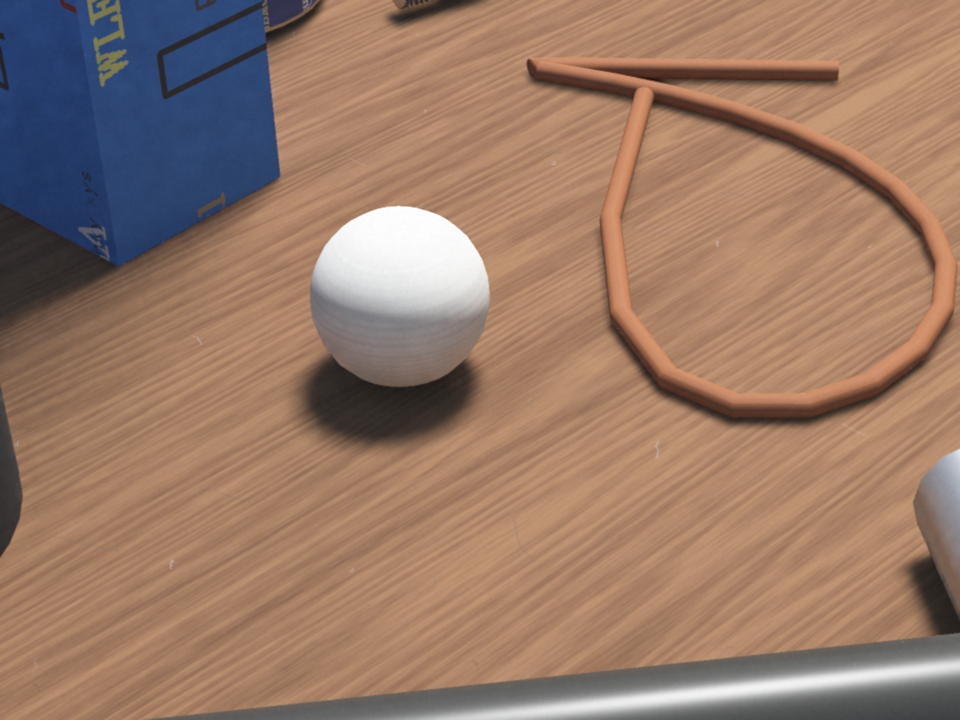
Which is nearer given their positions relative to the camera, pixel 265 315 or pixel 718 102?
pixel 265 315

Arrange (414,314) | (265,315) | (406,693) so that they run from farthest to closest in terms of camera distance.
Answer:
(265,315) > (414,314) > (406,693)

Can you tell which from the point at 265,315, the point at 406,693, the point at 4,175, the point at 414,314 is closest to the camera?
the point at 406,693

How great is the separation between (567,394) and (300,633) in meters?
0.092

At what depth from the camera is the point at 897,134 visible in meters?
0.546

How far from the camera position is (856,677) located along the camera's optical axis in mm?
349

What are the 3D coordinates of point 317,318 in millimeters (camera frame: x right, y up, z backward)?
(-35, 9, -449)

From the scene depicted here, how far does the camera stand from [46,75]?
1.600ft

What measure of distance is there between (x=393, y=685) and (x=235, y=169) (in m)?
0.182

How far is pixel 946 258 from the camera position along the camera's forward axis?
0.488 m

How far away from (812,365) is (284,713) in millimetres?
169

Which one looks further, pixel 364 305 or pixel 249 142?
pixel 249 142

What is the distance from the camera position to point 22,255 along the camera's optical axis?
0.513 m

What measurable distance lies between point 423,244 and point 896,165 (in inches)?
6.05

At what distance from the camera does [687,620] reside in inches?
15.67

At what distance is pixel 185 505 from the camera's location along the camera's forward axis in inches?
17.00

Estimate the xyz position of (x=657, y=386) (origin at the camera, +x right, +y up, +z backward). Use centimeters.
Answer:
(4.0, -0.6, -46.0)

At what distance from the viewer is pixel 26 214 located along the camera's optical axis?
0.526 m

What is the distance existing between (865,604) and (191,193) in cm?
20.7

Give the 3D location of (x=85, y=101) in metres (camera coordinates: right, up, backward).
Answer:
(-0.092, 0.060, -0.481)

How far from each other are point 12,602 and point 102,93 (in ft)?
0.432

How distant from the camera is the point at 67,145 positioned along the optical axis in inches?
19.53
